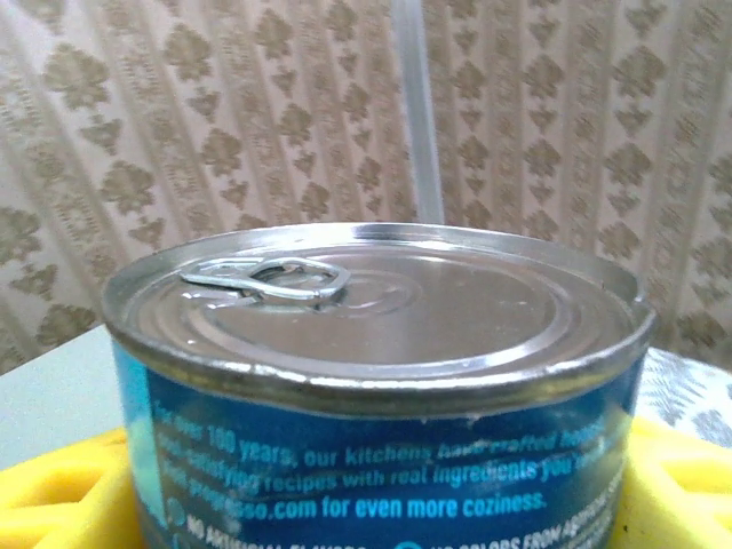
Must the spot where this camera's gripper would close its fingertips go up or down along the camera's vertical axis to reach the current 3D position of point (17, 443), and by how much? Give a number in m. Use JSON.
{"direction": "down", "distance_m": 0.085}

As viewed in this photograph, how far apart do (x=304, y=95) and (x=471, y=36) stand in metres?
0.310

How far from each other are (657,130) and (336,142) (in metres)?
0.505

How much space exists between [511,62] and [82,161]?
65.8cm

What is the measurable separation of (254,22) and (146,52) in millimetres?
166

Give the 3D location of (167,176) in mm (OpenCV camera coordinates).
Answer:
(-277, -135, 606)

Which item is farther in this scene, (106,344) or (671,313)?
(671,313)

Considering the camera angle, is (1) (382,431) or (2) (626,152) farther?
(2) (626,152)

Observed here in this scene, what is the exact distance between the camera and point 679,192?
2.169ft

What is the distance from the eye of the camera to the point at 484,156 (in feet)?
2.843

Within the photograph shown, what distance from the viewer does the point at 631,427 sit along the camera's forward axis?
7.5 centimetres

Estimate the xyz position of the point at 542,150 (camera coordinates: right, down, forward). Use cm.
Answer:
(30.3, -21.9, 77.7)

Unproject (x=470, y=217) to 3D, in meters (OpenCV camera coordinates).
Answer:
(0.218, -0.124, 0.965)

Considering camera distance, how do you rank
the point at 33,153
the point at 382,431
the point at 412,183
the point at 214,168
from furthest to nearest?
1. the point at 412,183
2. the point at 214,168
3. the point at 33,153
4. the point at 382,431

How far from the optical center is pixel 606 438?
0.060m

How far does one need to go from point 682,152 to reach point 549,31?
0.268 meters

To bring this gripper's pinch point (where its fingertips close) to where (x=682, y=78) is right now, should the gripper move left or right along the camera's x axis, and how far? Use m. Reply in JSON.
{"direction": "right", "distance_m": 0.419}

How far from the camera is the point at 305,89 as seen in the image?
727 millimetres

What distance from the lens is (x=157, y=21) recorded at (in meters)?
0.550

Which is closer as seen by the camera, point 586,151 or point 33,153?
point 33,153

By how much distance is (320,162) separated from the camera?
0.787 m

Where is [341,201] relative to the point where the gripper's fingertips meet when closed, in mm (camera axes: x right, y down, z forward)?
(-56, -173, 751)

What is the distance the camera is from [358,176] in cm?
86.0

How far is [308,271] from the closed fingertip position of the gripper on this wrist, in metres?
0.042

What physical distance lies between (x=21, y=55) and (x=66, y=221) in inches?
7.10

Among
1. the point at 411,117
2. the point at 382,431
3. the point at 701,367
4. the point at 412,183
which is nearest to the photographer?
the point at 382,431

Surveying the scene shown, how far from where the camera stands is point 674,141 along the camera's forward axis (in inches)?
24.98
